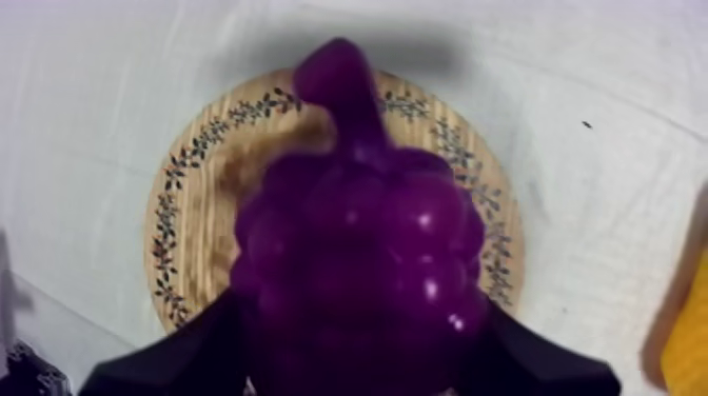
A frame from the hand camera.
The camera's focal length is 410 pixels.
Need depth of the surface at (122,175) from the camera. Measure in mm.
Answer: 319mm
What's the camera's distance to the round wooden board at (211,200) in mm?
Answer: 312mm
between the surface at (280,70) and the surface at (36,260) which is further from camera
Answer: The surface at (36,260)
